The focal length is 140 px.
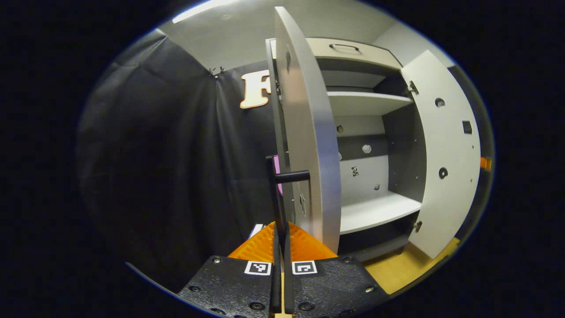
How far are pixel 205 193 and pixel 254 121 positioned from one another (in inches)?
20.75

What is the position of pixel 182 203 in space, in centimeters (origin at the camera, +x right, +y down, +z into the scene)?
(-40.9, 19.8, 44.6)

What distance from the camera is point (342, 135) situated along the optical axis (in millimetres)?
606

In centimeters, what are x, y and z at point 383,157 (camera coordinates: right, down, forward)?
(51.0, -1.6, 58.7)

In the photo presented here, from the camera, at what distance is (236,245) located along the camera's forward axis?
2.376 ft

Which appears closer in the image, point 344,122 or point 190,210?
point 190,210

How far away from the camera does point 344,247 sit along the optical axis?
17.55 inches

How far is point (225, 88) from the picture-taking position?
77.8cm

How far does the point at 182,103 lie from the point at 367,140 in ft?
2.948

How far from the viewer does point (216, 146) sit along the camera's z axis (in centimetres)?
76.3

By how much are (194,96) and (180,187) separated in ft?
1.697

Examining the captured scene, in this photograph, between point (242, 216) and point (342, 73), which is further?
point (242, 216)

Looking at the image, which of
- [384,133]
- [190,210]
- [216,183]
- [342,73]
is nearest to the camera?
[342,73]

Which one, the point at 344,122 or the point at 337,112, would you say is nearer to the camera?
the point at 337,112

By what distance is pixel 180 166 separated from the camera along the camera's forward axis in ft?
1.543

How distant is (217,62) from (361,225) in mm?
1446

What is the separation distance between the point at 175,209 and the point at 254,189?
473 mm

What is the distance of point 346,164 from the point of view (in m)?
0.615

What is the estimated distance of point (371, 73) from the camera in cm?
37.9

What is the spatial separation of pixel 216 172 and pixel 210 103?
1.568ft

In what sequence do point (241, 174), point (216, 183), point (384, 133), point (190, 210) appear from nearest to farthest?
point (190, 210), point (384, 133), point (216, 183), point (241, 174)

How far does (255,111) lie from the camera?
775 mm

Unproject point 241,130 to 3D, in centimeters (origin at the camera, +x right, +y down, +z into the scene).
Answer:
(-24.6, -19.9, 78.7)
